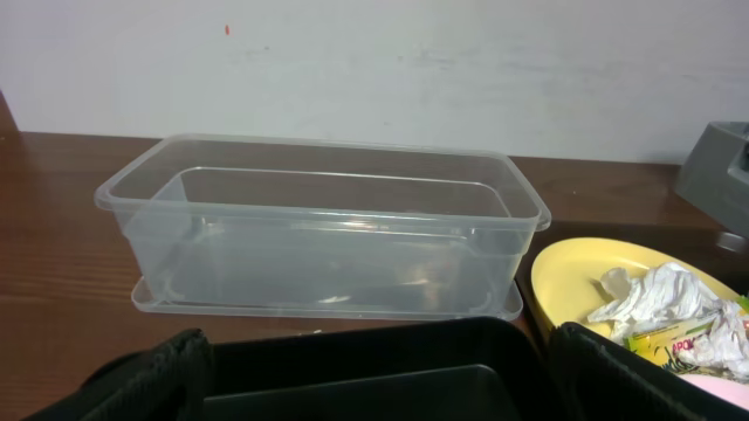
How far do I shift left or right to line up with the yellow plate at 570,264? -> right by 0.189m
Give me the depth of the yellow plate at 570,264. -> about 0.370m
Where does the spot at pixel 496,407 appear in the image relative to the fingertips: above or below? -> below
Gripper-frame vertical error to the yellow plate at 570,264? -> down by 0.138m
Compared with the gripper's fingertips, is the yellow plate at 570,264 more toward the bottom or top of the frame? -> top
